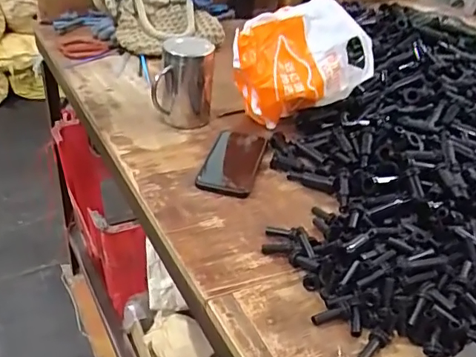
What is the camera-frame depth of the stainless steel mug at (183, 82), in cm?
76.3
